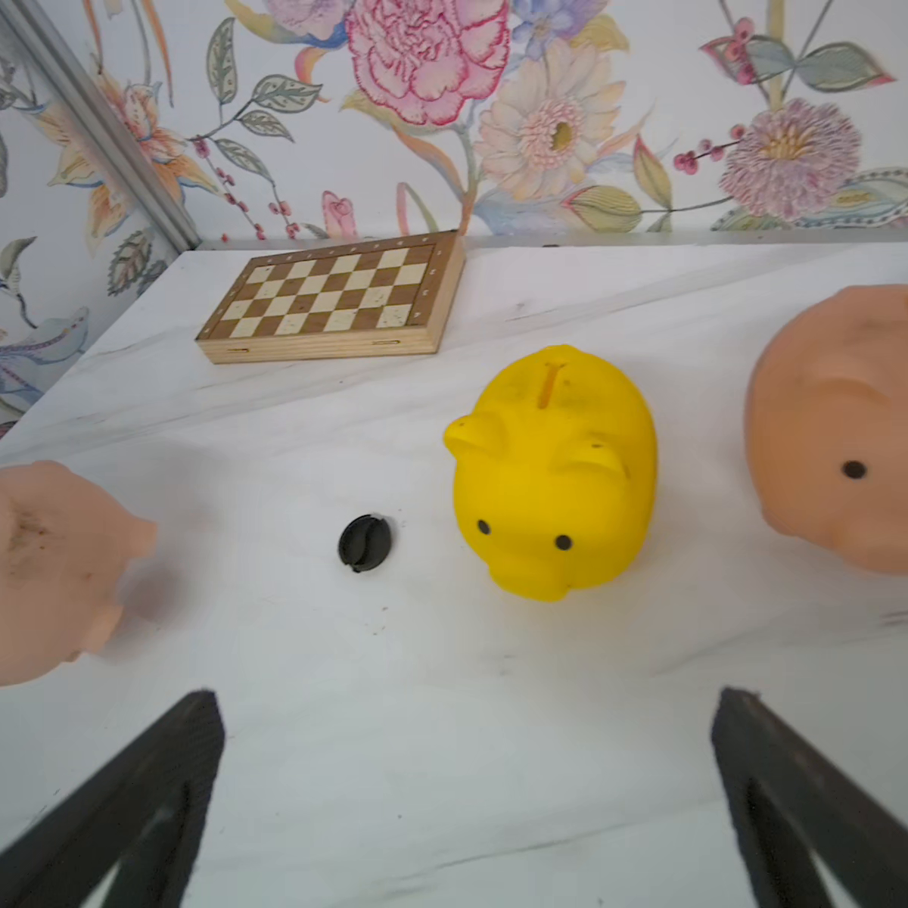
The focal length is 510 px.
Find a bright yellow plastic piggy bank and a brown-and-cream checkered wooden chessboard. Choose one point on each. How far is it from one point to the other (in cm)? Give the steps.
Bright yellow plastic piggy bank: pixel (555, 471), depth ~ 21.1 cm
Brown-and-cream checkered wooden chessboard: pixel (334, 303), depth ~ 45.6 cm
Offset in the image plane ~ 19.7 cm
Depth offset = 45.6 - 21.1 = 24.5 cm
Straight-line distance = sqrt(offset in the image plane**2 + depth offset**2) = sqrt(19.7**2 + 24.5**2) = 31.4 cm
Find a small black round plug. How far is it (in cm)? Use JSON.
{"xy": [364, 543], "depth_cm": 32.8}
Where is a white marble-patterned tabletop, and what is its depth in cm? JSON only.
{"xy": [461, 801], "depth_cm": 23.7}
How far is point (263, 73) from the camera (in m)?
0.515
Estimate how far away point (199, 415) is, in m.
0.464
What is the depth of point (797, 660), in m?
0.234
